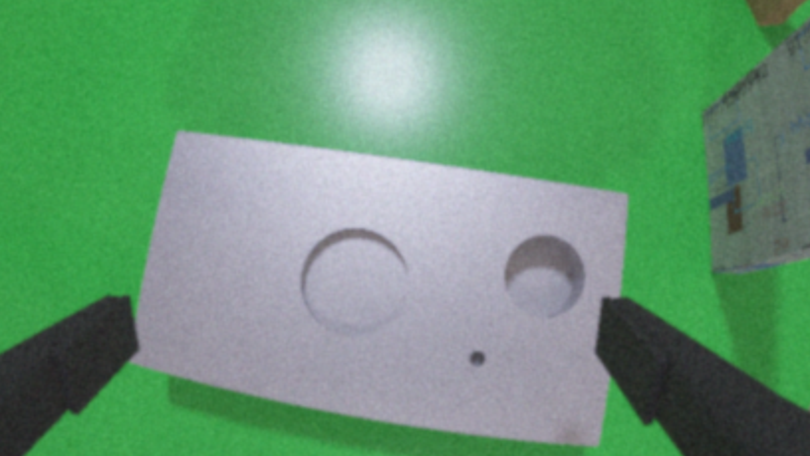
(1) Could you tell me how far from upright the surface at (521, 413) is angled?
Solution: About 90°
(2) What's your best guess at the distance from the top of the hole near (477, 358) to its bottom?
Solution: About 8mm
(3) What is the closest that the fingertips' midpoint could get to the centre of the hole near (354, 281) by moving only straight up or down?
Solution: About 19mm
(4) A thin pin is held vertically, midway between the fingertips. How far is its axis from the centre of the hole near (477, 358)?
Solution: About 34mm
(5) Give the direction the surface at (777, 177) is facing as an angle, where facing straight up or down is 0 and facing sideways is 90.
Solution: About 90°
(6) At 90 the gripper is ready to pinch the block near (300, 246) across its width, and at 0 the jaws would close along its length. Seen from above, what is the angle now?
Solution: About 9°
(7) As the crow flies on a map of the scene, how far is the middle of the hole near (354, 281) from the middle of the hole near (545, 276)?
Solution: About 67mm
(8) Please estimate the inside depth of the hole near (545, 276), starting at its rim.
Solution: About 18mm
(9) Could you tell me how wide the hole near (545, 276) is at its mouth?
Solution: About 30mm
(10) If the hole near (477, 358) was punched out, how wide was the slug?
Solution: About 6mm
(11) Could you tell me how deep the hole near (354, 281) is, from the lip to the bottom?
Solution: About 6mm
